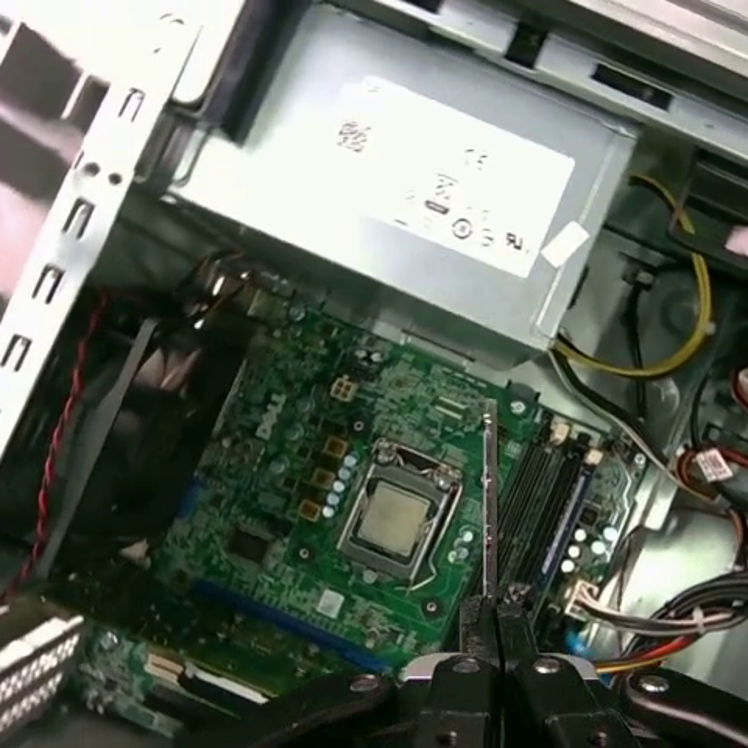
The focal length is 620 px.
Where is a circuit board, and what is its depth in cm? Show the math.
Position in the image: (338, 416)
Edges: (283, 629), (404, 347)
Apparent size = √((404 - 283)² + (629 - 347)²) = 307 px
Actual size ≈ 16.4 cm
Depth = focal length · actual size / apparent size = 620 · 16.4 / 307 = 33.1 cm
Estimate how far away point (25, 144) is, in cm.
32.7
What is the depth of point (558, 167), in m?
0.200
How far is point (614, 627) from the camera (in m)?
0.296
